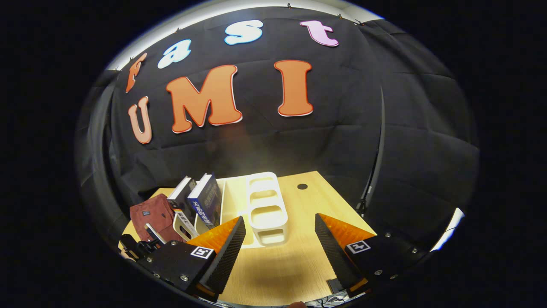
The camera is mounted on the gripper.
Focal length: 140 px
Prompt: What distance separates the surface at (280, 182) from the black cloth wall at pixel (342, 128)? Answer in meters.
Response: Around 0.480 m.

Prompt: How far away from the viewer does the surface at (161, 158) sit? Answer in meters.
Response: Approximately 0.584 m.

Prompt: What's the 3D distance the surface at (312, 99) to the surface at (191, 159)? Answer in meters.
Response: Looks like 0.680 m.

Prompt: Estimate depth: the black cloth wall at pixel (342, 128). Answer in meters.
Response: It's roughly 0.647 m from the lens.

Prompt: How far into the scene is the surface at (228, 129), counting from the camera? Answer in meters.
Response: 0.568 m.

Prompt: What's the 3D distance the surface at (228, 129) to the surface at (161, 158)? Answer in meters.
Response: Best guess: 0.467 m.

